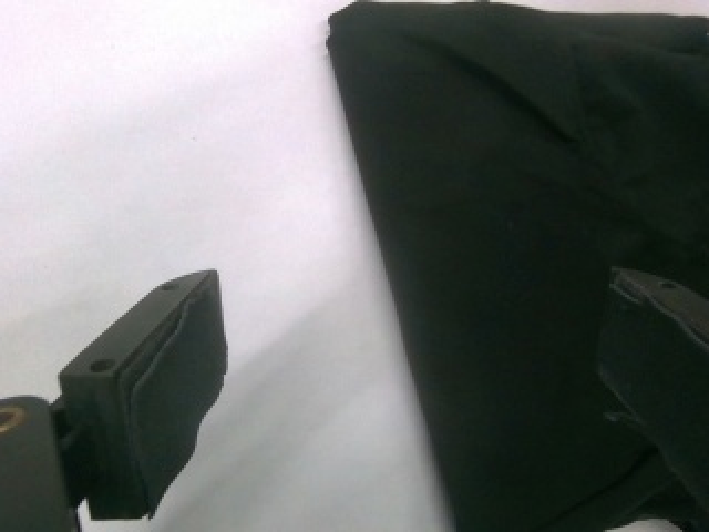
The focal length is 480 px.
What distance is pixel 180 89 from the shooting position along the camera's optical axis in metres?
0.171

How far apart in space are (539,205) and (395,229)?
5.8 centimetres

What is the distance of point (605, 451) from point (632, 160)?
0.123 meters

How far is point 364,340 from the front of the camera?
14.7 centimetres

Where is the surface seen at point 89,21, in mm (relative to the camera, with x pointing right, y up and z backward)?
(-96, 89, -175)

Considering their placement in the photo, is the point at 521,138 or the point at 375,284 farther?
the point at 521,138

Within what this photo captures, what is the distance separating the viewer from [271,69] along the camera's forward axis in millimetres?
183

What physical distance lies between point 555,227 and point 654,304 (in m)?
0.102

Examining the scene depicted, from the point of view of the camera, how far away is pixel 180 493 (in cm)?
12.1

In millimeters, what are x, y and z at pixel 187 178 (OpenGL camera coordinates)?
(-54, 29, -157)

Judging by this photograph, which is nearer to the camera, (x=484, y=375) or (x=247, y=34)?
(x=484, y=375)

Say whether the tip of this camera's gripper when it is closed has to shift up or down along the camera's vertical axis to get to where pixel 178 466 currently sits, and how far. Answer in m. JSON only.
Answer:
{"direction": "down", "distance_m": 0.025}

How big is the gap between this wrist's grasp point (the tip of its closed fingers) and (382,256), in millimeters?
49

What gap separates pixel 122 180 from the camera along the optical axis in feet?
0.500

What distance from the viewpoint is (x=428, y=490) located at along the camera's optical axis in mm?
133

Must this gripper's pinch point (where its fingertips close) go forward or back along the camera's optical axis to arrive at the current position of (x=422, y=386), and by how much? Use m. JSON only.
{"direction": "forward", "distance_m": 0.027}

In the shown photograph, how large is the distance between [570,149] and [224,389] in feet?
0.521

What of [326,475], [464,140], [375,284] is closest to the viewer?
[326,475]

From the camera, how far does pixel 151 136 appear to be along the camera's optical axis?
6.34 inches

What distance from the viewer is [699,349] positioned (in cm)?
6.9

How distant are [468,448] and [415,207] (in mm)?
80

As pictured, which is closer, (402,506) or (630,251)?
(402,506)

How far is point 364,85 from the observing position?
185 mm

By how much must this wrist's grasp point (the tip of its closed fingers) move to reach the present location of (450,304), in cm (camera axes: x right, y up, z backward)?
(1.9, -0.5, -4.1)

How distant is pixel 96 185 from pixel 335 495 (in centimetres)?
11.6

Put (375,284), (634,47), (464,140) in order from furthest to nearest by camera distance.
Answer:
(634,47) > (464,140) > (375,284)

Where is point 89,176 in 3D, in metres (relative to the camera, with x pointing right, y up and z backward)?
(-0.082, 0.028, -0.151)
